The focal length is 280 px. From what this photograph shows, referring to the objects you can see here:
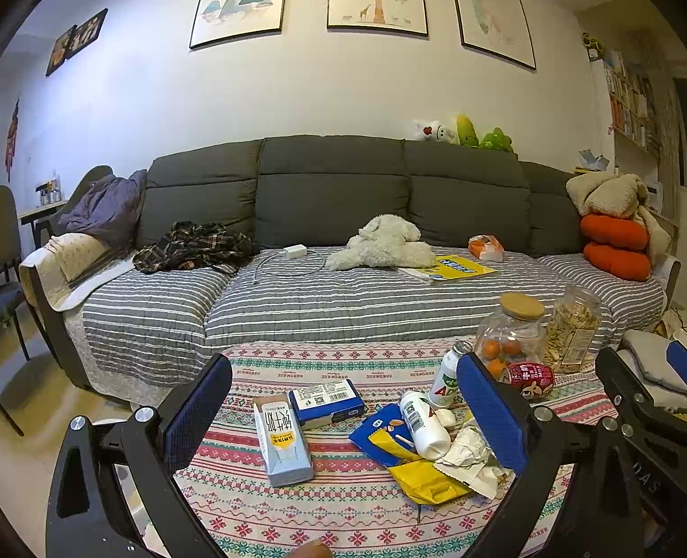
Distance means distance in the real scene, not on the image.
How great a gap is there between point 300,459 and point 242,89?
137.6 centimetres

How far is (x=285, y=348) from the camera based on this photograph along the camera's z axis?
47.2 centimetres

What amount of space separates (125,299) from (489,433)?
2.458 feet

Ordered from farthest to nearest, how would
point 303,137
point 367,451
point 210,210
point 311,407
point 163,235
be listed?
point 303,137 → point 210,210 → point 163,235 → point 311,407 → point 367,451

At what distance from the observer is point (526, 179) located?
0.994m

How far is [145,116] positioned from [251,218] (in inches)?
37.11

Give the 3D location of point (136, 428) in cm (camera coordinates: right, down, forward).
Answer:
(-6.2, 4.5, 5.6)

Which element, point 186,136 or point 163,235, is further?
point 186,136

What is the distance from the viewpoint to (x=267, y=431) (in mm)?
277

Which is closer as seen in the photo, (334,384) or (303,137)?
(334,384)

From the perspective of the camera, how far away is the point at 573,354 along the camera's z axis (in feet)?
1.185

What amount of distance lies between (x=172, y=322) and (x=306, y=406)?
366 millimetres

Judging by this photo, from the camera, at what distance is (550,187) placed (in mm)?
989

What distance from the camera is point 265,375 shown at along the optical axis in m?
0.413

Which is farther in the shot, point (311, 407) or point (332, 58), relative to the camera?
point (332, 58)

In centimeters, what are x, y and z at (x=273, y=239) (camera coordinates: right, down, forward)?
(-24.9, -14.2, 95.9)

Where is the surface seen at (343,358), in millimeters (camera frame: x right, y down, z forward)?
(0, 134, 454)

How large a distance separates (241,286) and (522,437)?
663 millimetres

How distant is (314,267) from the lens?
29.49 inches

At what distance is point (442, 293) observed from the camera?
56.4cm

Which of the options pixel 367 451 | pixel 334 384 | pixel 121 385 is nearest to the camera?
pixel 367 451

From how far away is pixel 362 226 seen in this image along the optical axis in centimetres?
95.3

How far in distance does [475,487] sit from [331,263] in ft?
2.049
